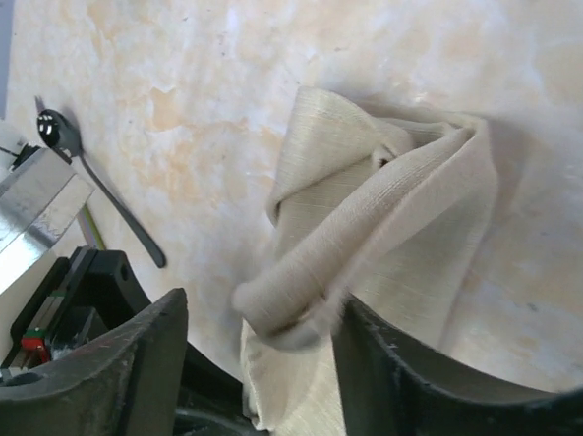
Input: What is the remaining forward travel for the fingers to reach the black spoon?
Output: 0.23m.
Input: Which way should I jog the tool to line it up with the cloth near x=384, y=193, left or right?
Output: Right.
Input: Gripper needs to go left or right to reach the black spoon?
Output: Left.
